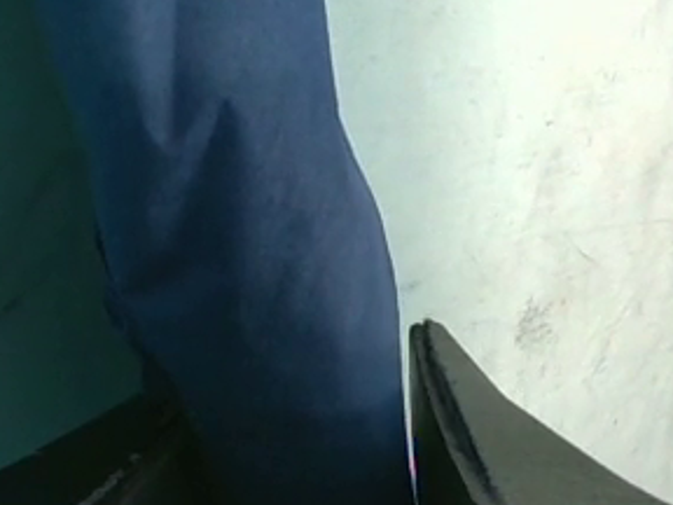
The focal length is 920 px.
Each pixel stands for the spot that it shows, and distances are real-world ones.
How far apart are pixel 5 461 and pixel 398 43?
90 mm

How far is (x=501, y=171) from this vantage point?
0.20m

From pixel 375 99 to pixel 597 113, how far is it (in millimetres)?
81

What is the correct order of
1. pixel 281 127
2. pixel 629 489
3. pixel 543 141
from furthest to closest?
pixel 543 141, pixel 281 127, pixel 629 489

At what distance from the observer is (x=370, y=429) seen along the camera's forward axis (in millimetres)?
119

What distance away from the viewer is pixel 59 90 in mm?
113

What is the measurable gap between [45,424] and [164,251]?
0.04m

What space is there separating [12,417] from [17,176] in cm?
3.5

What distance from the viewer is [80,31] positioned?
8.9 cm

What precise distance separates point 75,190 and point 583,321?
173 mm

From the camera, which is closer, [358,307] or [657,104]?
[358,307]

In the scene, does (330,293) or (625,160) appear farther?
(625,160)

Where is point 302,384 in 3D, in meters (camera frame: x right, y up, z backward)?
(-0.004, -0.016, -0.110)

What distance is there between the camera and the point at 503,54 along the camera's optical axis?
0.18 m

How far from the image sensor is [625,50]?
0.701 ft

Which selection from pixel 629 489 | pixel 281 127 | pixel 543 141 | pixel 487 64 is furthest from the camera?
pixel 543 141

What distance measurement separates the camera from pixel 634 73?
22.2cm

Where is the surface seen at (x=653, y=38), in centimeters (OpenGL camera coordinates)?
(7.8, 5.3, -22.2)

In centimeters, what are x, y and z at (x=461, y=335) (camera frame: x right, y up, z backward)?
(2.9, -1.9, -21.0)

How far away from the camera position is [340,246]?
0.362ft

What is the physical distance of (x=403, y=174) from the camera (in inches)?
6.74

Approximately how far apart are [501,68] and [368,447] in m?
0.09

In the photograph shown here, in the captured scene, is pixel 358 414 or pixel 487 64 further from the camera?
pixel 487 64
